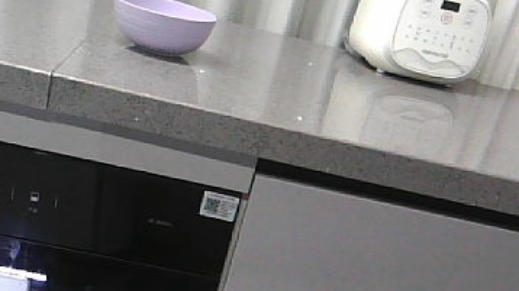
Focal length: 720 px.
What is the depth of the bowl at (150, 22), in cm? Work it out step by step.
Real span ≈ 12.0 cm
Edges: (114, 12), (206, 38)
Span in the image = sqrt((206 - 114)^2 + (38 - 12)^2) = 96 px
Depth = focal length * real span / span in the image = 720 * 12.0 / 96 = 90.0 cm
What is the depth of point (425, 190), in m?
0.795
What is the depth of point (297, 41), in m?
1.341
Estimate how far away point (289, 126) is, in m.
0.773
